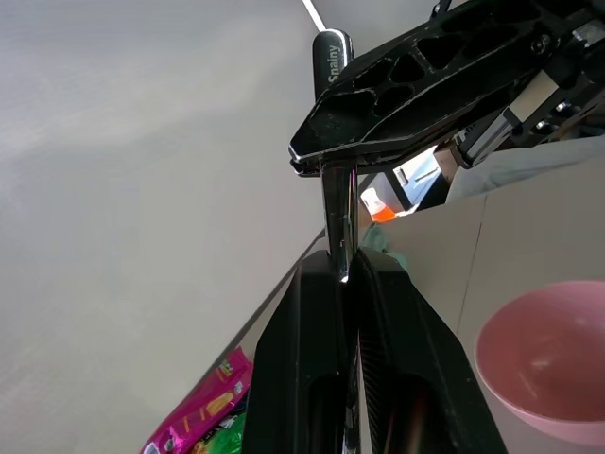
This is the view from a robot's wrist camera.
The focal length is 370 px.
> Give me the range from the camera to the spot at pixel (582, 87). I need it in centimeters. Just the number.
10.1
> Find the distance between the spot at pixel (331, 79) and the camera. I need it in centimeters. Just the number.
11.2
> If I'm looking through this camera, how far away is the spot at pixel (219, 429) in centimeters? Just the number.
42.2
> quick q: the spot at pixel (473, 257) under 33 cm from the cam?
No
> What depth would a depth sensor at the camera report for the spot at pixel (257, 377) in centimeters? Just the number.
6.2
